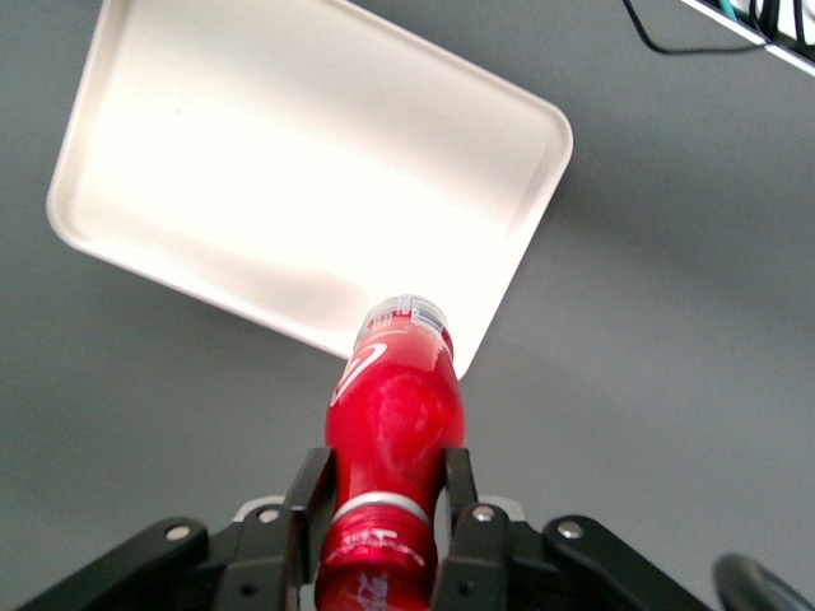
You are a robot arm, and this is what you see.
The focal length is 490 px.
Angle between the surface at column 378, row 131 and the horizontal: 0°
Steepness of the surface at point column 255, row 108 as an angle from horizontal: 0°
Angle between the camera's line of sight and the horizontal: 77°
